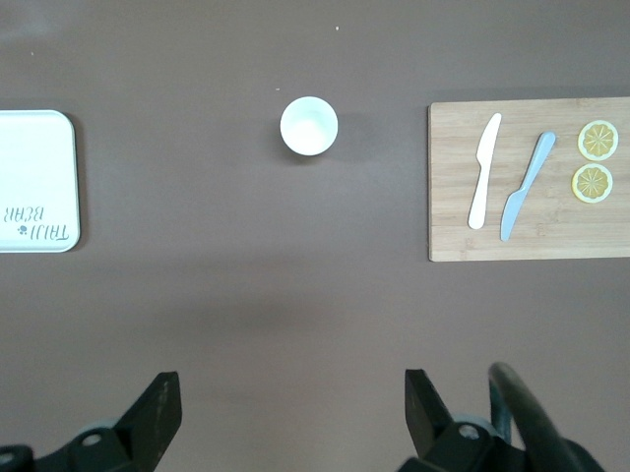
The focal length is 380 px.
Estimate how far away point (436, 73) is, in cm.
57.2
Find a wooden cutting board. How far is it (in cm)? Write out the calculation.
Position in the image: (558, 226)
Edges: (528, 101), (530, 259)
Apparent span = sqrt((530 - 528)^2 + (259 - 101)^2) = 158 px
True span ≈ 23.7 cm
Depth = focal length * true span / apparent span = 380 * 23.7 / 158 = 57.0 cm
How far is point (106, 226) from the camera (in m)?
0.602
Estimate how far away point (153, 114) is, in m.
0.587
